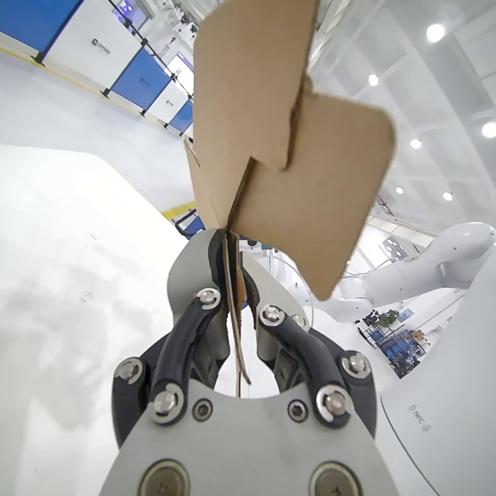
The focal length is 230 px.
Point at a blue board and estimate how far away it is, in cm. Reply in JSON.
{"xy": [143, 80], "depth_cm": 363.0}
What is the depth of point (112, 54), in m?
2.890
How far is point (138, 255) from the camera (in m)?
0.469
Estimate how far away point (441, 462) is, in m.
0.245
